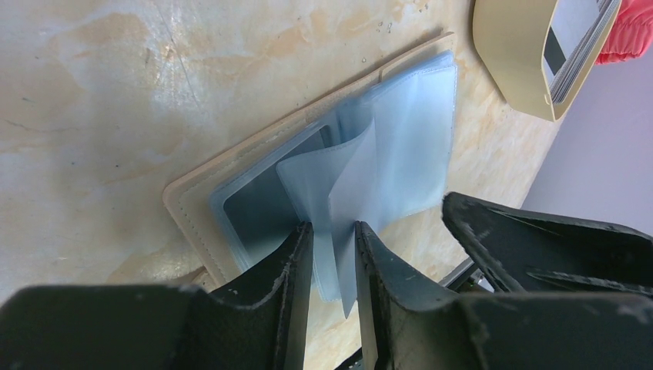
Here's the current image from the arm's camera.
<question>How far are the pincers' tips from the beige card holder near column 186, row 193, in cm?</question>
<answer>roughly 6.5 cm</answer>
